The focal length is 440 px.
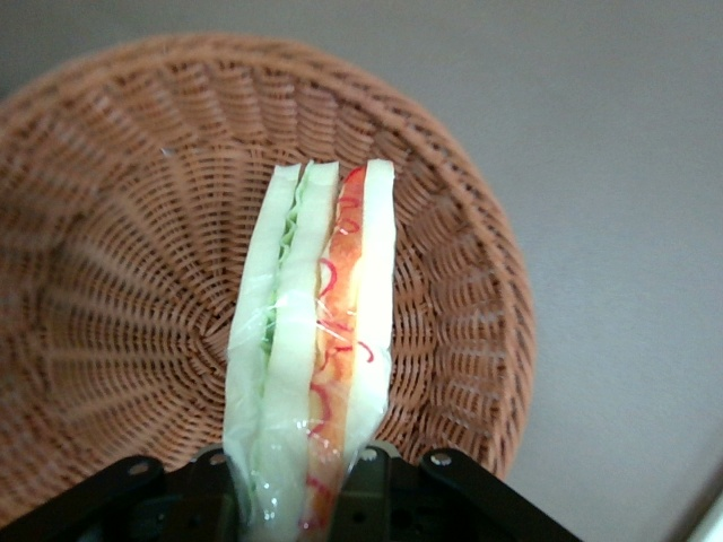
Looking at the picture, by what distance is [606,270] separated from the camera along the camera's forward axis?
0.884 ft

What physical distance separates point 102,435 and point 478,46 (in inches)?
12.10

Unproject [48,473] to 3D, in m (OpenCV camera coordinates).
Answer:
(-0.167, 0.104, 0.230)

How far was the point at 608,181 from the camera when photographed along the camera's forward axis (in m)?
0.266

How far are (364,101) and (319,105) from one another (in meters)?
0.024

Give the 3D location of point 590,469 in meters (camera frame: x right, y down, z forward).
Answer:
(0.144, 0.123, 0.278)

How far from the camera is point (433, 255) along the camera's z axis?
23.5 cm

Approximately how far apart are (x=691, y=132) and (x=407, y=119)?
19.7 centimetres

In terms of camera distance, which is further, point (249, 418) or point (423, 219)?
point (423, 219)

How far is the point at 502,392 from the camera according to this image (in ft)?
0.684

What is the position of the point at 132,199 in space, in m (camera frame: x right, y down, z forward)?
(-0.123, -0.041, 0.232)

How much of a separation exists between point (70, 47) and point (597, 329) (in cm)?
34.6

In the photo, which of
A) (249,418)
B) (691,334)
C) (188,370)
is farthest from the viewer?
(691,334)

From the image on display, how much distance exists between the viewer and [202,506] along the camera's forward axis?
0.094 meters

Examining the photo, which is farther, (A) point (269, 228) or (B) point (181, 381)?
(B) point (181, 381)

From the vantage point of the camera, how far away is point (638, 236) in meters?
0.270

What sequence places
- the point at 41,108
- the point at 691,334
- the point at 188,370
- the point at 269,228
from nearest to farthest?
the point at 269,228 < the point at 41,108 < the point at 188,370 < the point at 691,334

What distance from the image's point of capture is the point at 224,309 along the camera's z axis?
0.240 metres

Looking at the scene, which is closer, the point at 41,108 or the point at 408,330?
the point at 41,108

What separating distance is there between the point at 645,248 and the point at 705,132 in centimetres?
8.0

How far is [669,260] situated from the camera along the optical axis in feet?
0.893

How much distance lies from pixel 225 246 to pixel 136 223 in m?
0.048

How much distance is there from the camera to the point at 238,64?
7.55 inches
